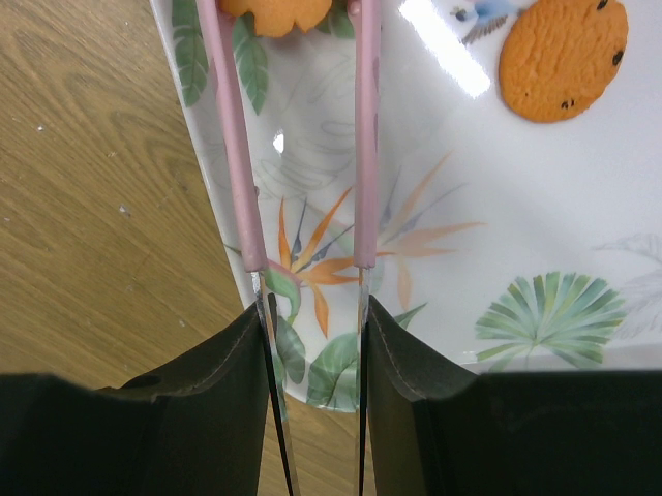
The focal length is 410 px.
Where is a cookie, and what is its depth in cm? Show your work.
Position in the image: (562, 54)
Opposite edges: (501, 60), (621, 60)
Size in pixels = 621 − 501 = 120 px
True size ≈ 4.0 cm
Depth = focal length × true size / size in pixels = 410 × 4.0 / 120 = 13.7 cm
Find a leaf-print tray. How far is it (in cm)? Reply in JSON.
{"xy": [520, 227], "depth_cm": 17.5}
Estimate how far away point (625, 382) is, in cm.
3.3
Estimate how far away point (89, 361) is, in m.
0.223
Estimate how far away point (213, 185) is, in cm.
15.4
